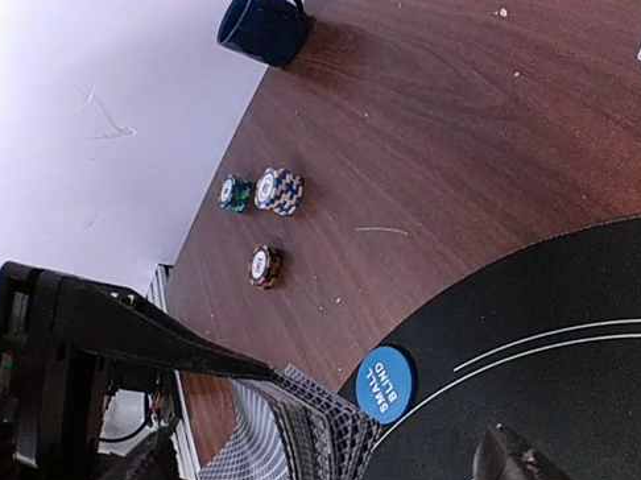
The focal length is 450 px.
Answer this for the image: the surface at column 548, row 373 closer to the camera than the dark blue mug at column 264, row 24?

Yep

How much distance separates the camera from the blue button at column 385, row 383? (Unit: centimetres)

I'd estimate 26.3 cm.

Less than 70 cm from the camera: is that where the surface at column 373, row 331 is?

Yep

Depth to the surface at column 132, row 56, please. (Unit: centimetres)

Close to 55.9 cm.

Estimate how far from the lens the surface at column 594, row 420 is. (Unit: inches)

The camera is 6.3 in from the surface at column 594, row 420.

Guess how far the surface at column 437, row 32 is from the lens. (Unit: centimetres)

31.1 cm.

